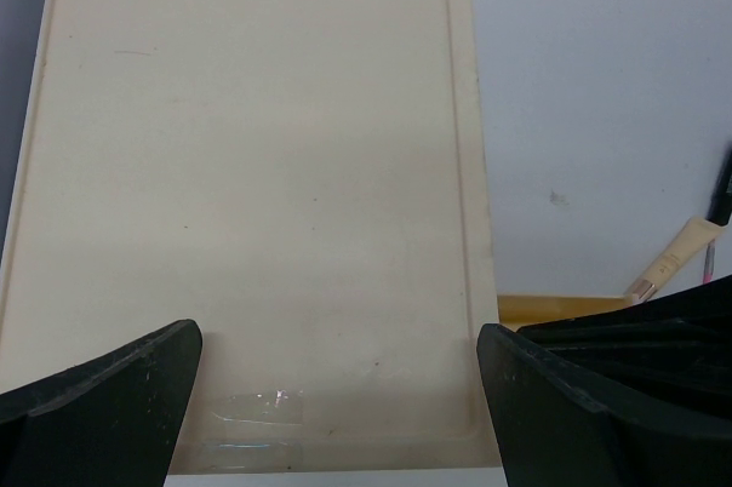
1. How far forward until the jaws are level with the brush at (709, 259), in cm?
About 20.6 cm
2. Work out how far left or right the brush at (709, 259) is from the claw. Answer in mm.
Right: 329 mm
